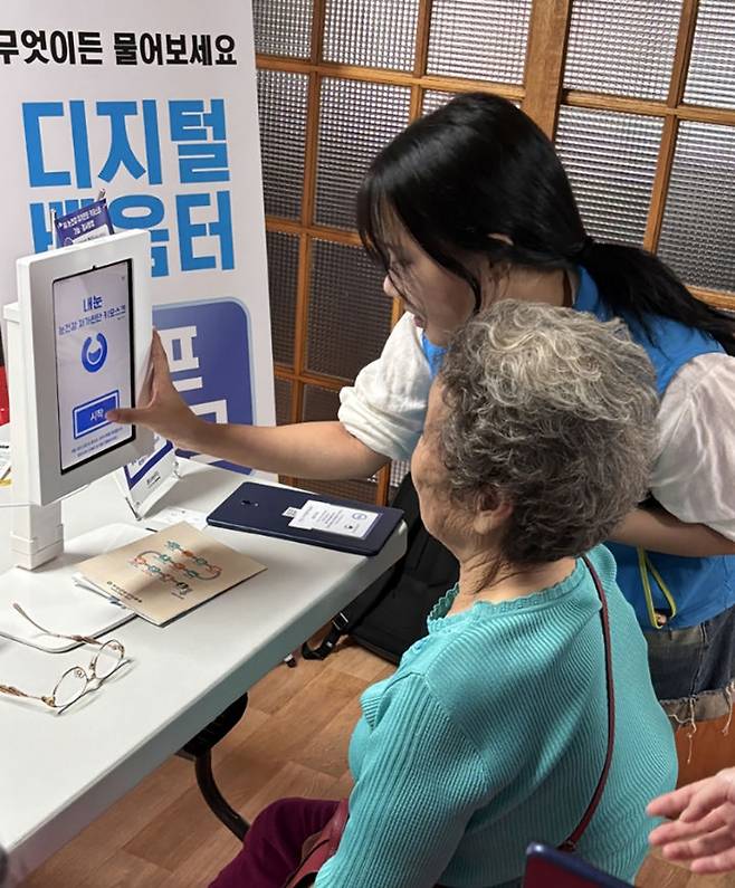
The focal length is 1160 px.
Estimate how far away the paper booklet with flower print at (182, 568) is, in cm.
165.7
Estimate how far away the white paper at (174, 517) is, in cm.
185.0
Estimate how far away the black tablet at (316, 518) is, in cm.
186.7
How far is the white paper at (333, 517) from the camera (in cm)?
187.1
